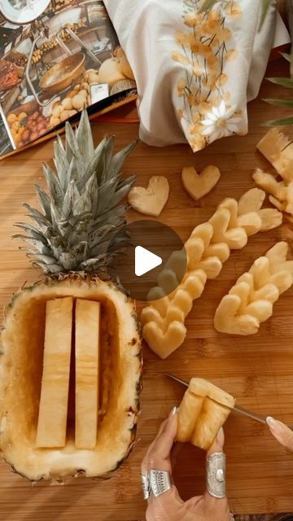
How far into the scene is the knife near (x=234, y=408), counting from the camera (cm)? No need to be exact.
It's roughly 76 centimeters from the lens.
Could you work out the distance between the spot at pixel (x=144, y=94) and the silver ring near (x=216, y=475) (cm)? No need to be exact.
Around 35 centimeters.
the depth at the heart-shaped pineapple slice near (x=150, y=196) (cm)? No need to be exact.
It's 81 centimeters away.
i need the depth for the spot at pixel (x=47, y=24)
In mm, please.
Roughly 818 millimeters from the viewpoint.
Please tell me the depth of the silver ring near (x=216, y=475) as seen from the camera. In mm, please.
Approximately 731 millimeters.
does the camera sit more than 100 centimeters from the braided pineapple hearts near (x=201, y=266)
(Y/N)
N
